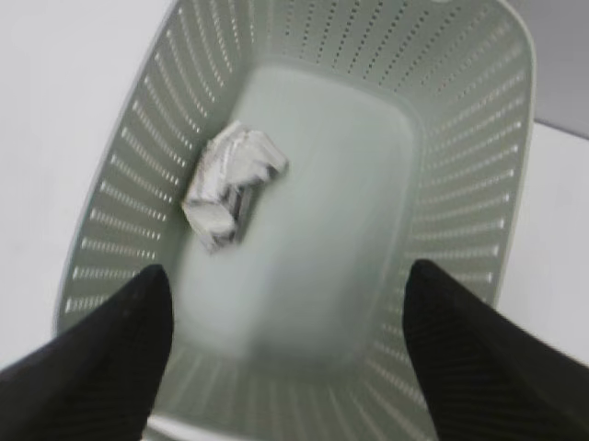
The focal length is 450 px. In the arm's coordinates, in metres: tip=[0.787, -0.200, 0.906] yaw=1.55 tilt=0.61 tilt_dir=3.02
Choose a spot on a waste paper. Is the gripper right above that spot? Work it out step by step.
Waste paper: at (231, 184)
Where the gripper would land: (271, 292)
Gap right in the picture ≈ -0.022 m
Gap up in the picture ≈ 0.058 m
Picture right, in the arm's axes = (cos(yaw), sin(yaw)) = (cos(1.55), sin(1.55)) = (0.021, 1.000)
Picture up, in the arm's axes = (-sin(yaw), cos(yaw)) = (-1.000, 0.021)
Move = gap right × picture right + gap up × picture up = -0.022 × (0.021, 1.000) + 0.058 × (-1.000, 0.021) = (-0.058, -0.021) m
New position = tip + move = (0.787, -0.200) + (-0.058, -0.021) = (0.729, -0.221) m
Length of the move = √((-0.058)² + (-0.021)²) = 0.062 m
Lined up (within 0.02 m)? 0.062 ≥ 0.02, so no
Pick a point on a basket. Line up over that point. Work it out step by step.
Basket: at (460, 239)
Where the gripper would land: (271, 292)
Gap right in the picture ≈ 0.081 m
Gap up in the picture ≈ 0.023 m
Picture right, in the arm's axes = (cos(yaw), sin(yaw)) = (cos(1.55), sin(1.55)) = (0.021, 1.000)
Picture up, in the arm's axes = (-sin(yaw), cos(yaw)) = (-1.000, 0.021)
Move = gap right × picture right + gap up × picture up = 0.081 × (0.021, 1.000) + 0.023 × (-1.000, 0.021) = (-0.021, 0.081) m
New position = tip + move = (0.787, -0.200) + (-0.021, 0.081) = (0.766, -0.119) m
Length of the move = √((-0.021)² + 0.081²) = 0.084 m
Lined up before moving (within 0.02 m)? 0.084 ≥ 0.02, so no
